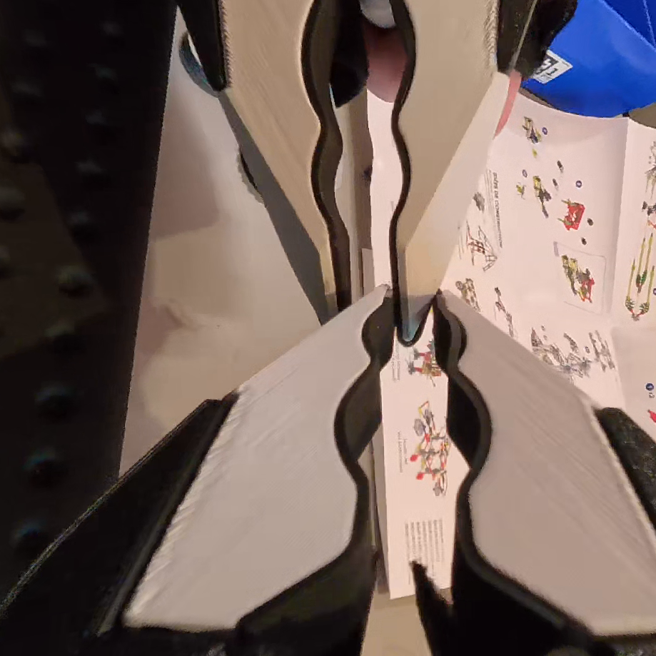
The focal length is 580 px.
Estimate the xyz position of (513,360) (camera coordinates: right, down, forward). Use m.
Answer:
(0.035, 0.006, 0.102)

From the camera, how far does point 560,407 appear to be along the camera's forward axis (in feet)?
0.292

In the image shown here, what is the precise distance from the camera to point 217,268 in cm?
27.9

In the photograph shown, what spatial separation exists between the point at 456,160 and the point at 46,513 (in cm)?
16.7

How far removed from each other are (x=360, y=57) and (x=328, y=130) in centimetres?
4.0

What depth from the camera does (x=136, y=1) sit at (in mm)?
268

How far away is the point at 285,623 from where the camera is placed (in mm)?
66

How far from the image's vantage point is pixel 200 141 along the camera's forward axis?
292mm

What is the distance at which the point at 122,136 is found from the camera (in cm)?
24.8

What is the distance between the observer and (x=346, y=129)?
1.158 feet

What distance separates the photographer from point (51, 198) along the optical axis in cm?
22.6

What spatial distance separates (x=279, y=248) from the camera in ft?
0.988

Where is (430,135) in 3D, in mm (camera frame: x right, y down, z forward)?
(24, -43, 129)

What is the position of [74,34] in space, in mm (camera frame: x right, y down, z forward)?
(-94, -113, 247)
